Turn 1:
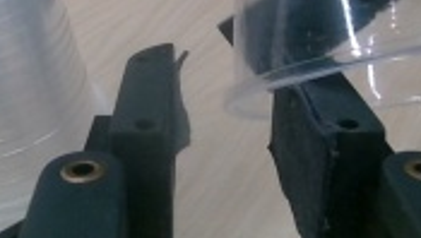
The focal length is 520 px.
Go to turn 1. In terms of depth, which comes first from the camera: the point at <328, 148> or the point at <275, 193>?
Checking the point at <328, 148> against the point at <275, 193>, the one with less depth is the point at <328, 148>.

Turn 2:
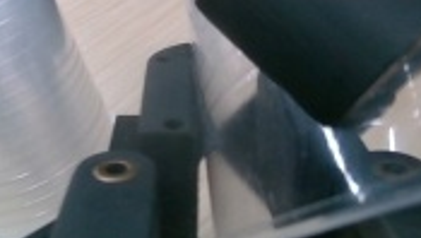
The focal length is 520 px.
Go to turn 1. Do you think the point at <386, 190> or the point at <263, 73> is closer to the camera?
Of the point at <386, 190> and the point at <263, 73>, the lower depth value goes to the point at <386, 190>.

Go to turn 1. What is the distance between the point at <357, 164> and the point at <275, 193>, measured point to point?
A straight line from the point at <357, 164> to the point at <275, 193> would be 201 millimetres long.

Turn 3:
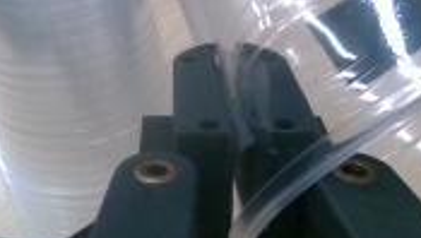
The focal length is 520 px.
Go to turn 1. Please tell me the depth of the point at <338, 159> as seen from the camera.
In camera coordinates, the point at <338, 159> has a depth of 77 millimetres.

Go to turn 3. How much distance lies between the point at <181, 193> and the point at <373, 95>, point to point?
The vector from the point at <181, 193> to the point at <373, 95> has a length of 32 millimetres.

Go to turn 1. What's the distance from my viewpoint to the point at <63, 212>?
The z-distance from the camera to the point at <63, 212> is 65 millimetres.

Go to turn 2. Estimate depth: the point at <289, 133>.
The distance from the camera to the point at <289, 133> is 89 millimetres.

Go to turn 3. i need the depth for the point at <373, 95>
The distance from the camera to the point at <373, 95> is 79 millimetres.

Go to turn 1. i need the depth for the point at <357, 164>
From where the picture was taken, the point at <357, 164> is about 78 millimetres away.

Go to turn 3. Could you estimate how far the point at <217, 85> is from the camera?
The z-distance from the camera to the point at <217, 85> is 93 millimetres.

